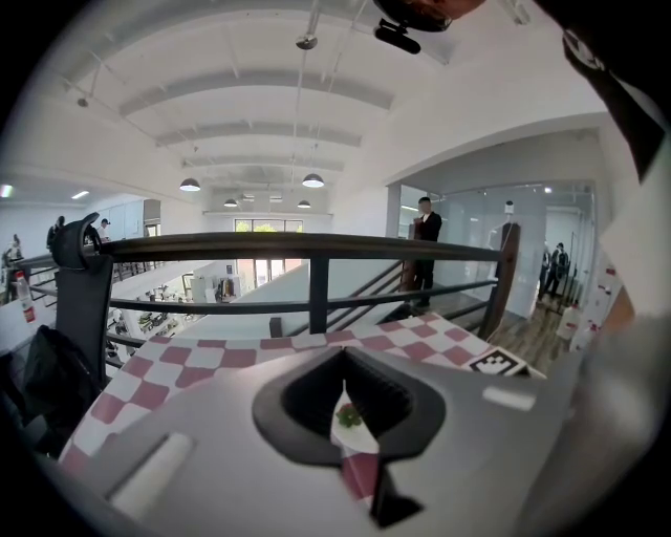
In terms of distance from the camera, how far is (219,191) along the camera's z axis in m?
4.451

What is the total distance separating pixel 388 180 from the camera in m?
2.760

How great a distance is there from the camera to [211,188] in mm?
4348

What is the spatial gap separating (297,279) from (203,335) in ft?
4.053

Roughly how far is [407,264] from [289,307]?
2.299 metres

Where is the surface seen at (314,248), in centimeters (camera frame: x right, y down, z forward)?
(-6.9, -5.9, 44.9)

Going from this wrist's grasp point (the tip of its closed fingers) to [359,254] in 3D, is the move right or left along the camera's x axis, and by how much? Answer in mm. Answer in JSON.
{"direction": "right", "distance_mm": 59}

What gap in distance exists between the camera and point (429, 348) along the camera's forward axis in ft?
1.217

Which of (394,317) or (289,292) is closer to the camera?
(289,292)

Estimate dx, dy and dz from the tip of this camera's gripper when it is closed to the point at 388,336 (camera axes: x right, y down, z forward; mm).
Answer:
(140, 146, 324)

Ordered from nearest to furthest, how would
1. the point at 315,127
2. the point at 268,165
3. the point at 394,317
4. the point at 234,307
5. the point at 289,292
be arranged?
the point at 234,307 → the point at 289,292 → the point at 394,317 → the point at 315,127 → the point at 268,165

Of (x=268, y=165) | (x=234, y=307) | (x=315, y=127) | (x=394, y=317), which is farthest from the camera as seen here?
(x=268, y=165)

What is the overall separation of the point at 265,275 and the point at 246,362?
4925mm

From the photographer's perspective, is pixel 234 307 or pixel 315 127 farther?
pixel 315 127

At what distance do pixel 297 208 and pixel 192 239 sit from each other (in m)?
5.445

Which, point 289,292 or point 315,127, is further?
point 315,127

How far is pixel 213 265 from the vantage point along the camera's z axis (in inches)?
177.00

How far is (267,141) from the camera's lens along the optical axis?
306.8cm

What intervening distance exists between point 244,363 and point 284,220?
552.2 centimetres

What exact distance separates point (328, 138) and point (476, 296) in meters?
5.122

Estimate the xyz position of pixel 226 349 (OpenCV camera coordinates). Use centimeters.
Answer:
(-27.6, 20.3, 32.2)

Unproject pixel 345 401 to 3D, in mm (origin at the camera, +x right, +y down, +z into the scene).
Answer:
(13, 236, 233)

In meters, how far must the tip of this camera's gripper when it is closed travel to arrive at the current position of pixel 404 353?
0.338

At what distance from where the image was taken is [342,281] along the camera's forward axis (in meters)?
2.093

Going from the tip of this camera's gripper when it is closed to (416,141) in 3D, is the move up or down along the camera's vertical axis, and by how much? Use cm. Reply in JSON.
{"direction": "up", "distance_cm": 193.0}

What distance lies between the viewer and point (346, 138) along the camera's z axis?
327.8 cm

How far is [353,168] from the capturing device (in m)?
3.970
